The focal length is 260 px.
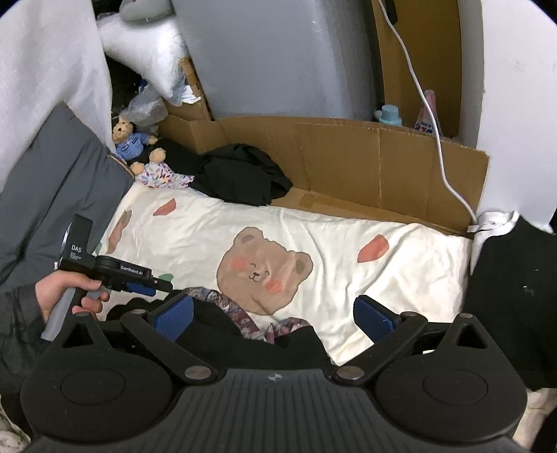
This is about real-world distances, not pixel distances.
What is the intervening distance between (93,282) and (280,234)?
41.7 cm

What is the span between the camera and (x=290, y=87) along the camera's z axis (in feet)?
1.858

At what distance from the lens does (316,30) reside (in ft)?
1.397

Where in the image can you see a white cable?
(432,115)

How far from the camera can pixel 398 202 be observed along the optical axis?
1.808ft

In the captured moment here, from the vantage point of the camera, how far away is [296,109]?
1.984 ft

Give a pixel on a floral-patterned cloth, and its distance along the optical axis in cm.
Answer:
(248, 321), 42.6 cm

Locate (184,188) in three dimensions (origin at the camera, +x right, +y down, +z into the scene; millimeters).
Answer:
(-294, -152, 782)

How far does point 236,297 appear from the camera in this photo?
0.519m

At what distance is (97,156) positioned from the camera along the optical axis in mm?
678

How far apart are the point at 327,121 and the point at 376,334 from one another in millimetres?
531

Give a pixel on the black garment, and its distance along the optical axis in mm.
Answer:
(222, 330), 463 mm

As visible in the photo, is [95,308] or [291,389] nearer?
[291,389]

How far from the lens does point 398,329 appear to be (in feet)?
0.251

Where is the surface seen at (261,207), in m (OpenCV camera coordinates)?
(-0.040, -0.074, 0.683)

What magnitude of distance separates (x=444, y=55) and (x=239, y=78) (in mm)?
582

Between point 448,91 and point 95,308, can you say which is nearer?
point 95,308

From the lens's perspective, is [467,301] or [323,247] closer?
[467,301]

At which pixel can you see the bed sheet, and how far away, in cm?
(348,244), 53.6 cm

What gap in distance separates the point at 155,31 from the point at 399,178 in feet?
2.703

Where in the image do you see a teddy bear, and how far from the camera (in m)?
[128, 139], 0.814 m

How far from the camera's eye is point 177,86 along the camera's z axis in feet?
2.209
